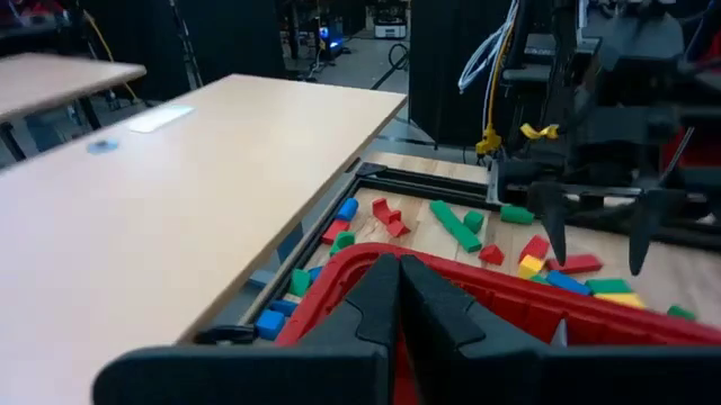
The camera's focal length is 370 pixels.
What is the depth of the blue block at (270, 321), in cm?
51.0
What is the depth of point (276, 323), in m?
0.523
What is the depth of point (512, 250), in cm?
66.2
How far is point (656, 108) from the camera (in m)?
0.302
